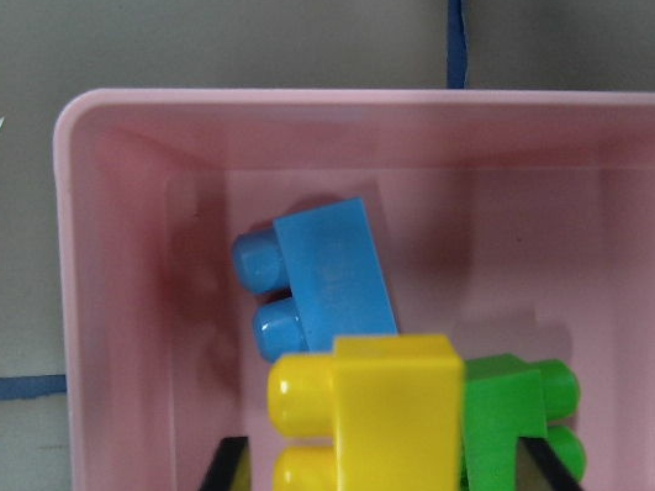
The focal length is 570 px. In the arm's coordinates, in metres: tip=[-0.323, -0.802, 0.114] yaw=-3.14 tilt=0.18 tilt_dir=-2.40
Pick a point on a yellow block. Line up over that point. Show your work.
Yellow block: at (384, 396)
Spot straight below the gripper: (385, 450)
Gap right in the picture ≈ -0.001 m
Gap up in the picture ≈ 0.016 m
Picture right, in the arm's axes = (cos(yaw), sin(yaw)) = (cos(-3.14), sin(-3.14)) = (-1.000, -0.002)
Picture up, in the arm's axes = (-sin(yaw), cos(yaw)) = (0.002, -1.000)
Move = gap right × picture right + gap up × picture up = -0.001 × (-1.000, -0.002) + 0.016 × (0.002, -1.000) = (0.001, -0.016) m
Target = tip + move = (-0.323, -0.802) + (0.001, -0.016) = (-0.322, -0.818) m
Distance to move = √(0.001² + (-0.016)²) = 0.016 m
Lined up to begin with (within 0.02 m)? 0.016 < 0.02, so yes
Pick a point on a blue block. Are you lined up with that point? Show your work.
Blue block: at (318, 254)
Spot straight below the gripper: (385, 450)
Gap right in the picture ≈ -0.013 m
Gap up in the picture ≈ 0.058 m
Picture right, in the arm's axes = (cos(yaw), sin(yaw)) = (cos(-3.14), sin(-3.14)) = (-1.000, -0.002)
Picture up, in the arm's axes = (-sin(yaw), cos(yaw)) = (0.002, -1.000)
Move = gap right × picture right + gap up × picture up = -0.013 × (-1.000, -0.002) + 0.058 × (0.002, -1.000) = (0.013, -0.058) m
Target = tip + move = (-0.323, -0.802) + (0.013, -0.058) = (-0.310, -0.860) m
Distance to move = √(0.013² + (-0.058)²) = 0.059 m
Lined up (within 0.02 m)? 0.059 ≥ 0.02, so no
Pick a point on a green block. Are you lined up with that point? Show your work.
Green block: at (512, 397)
Spot straight below the gripper: (385, 450)
Gap right in the picture ≈ 0.069 m
Gap up in the picture ≈ -0.004 m
Picture right, in the arm's axes = (cos(yaw), sin(yaw)) = (cos(-3.14), sin(-3.14)) = (-1.000, -0.002)
Picture up, in the arm's axes = (-sin(yaw), cos(yaw)) = (0.002, -1.000)
Move = gap right × picture right + gap up × picture up = 0.069 × (-1.000, -0.002) + (-0.004) × (0.002, -1.000) = (-0.069, 0.004) m
Target = tip + move = (-0.323, -0.802) + (-0.069, 0.004) = (-0.392, -0.798) m
Distance to move = √((-0.069)² + 0.004²) = 0.069 m
Lined up (within 0.02 m)? 0.069 ≥ 0.02, so no
